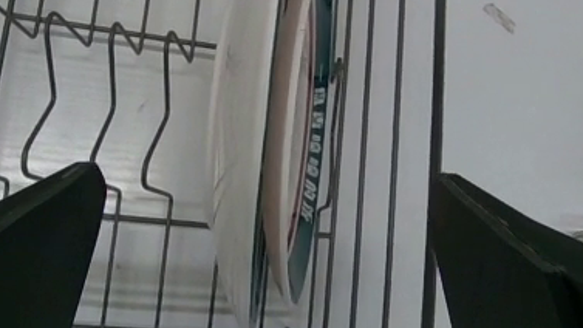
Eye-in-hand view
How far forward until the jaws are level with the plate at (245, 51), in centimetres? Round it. 7 cm.
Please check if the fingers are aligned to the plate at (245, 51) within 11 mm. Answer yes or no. No.
